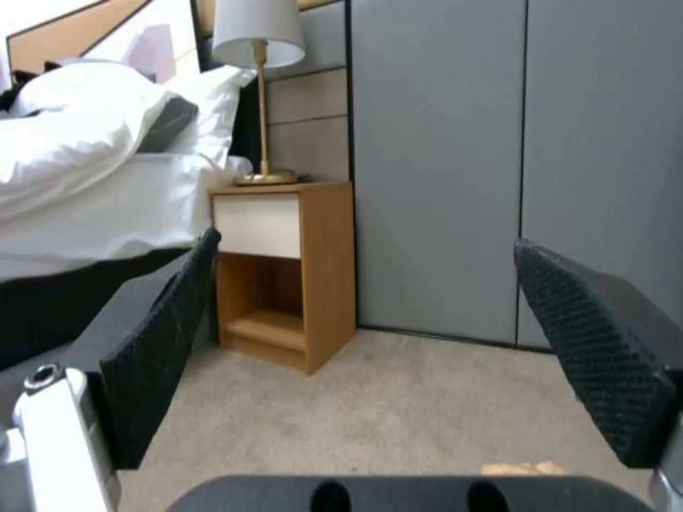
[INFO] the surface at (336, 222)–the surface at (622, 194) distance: 801mm.
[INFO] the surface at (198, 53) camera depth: 1358mm.
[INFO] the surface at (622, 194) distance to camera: 932mm.
